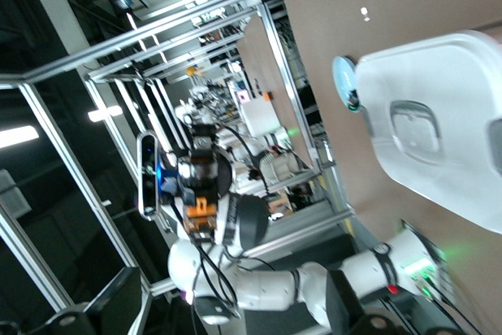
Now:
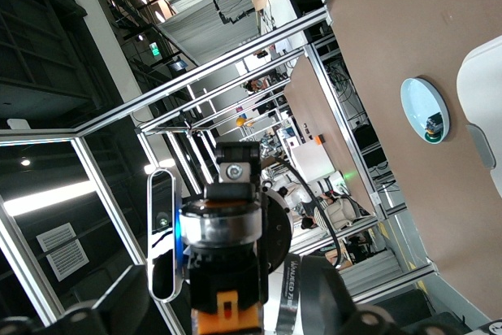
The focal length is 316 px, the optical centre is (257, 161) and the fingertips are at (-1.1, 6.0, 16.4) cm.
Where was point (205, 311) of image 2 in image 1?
[190, 206]
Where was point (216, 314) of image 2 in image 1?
[196, 207]
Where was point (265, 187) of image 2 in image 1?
[218, 145]
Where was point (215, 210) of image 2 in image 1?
[195, 161]
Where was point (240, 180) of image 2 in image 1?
[206, 147]
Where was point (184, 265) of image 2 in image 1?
[180, 187]
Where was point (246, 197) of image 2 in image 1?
[210, 156]
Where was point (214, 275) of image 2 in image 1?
[195, 190]
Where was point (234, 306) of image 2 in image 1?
[204, 205]
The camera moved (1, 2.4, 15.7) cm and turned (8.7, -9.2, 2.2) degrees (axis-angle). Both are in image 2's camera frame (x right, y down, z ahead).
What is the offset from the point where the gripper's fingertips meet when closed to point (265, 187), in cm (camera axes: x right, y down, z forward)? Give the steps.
Same point in image 1: (218, 145)
Lens distortion: small
With the camera's turn undone = (218, 145) rotated by (-8.7, 9.2, -2.2) degrees = (269, 194)
Shift in y = 194 - 187 = 7 px, too small to triangulate
Depth by eye: about 30.8 cm
Right of the camera = (x - centre x) * depth / focal length = (265 - 257) * 30.8 / 316 = 0.8 cm
Down from the camera = (y - centre y) * depth / focal length = (187 - 161) * 30.8 / 316 = 2.5 cm
Offset = (right, down, depth) - fingertips = (0.8, 2.5, 30.8) - (-1.1, 6.0, 16.4) = (1.9, -3.5, 14.4) cm
Between the fingers? no
